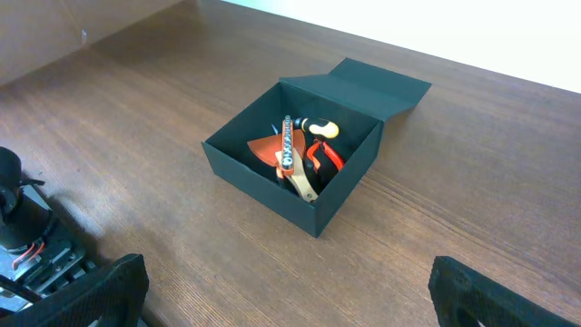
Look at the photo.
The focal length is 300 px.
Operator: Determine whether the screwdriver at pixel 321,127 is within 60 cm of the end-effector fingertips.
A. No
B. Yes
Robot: B
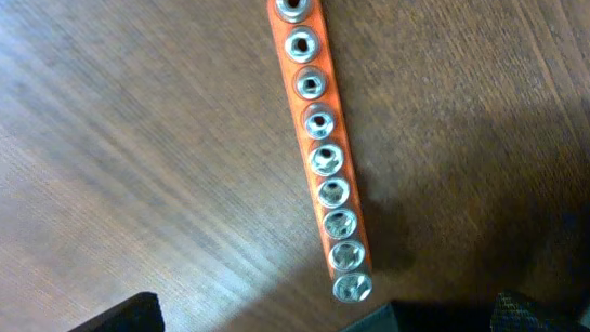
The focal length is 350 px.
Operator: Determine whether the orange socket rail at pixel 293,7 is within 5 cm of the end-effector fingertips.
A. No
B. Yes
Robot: A
